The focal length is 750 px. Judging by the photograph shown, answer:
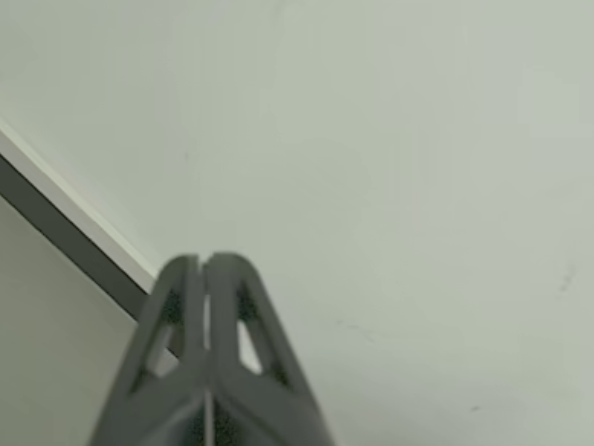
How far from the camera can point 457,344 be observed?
0.894 meters

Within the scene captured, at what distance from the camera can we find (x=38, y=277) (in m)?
0.770

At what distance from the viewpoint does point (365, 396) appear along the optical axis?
0.948 meters

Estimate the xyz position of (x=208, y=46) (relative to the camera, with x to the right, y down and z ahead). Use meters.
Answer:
(-0.081, -0.164, 0.686)

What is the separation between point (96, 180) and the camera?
77.0cm

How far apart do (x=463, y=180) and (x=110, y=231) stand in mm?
373

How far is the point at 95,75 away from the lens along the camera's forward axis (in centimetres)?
70.2

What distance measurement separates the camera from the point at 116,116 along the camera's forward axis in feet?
2.387

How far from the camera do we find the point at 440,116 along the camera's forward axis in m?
0.728

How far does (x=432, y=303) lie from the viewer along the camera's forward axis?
85.9cm

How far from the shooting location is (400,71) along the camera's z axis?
2.296ft

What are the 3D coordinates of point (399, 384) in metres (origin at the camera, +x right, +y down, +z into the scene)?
(0.123, 0.197, 0.933)

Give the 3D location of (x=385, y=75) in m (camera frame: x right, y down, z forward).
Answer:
(0.081, -0.136, 0.703)
